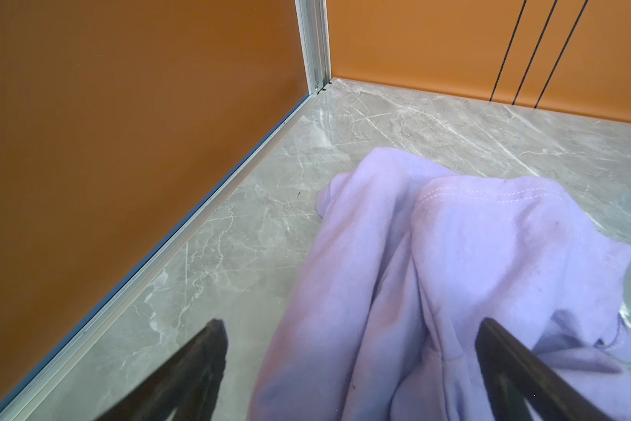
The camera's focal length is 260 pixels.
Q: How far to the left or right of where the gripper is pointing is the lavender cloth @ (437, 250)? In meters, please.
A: right 0.049
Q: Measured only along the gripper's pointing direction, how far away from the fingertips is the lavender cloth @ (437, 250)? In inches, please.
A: 2.1
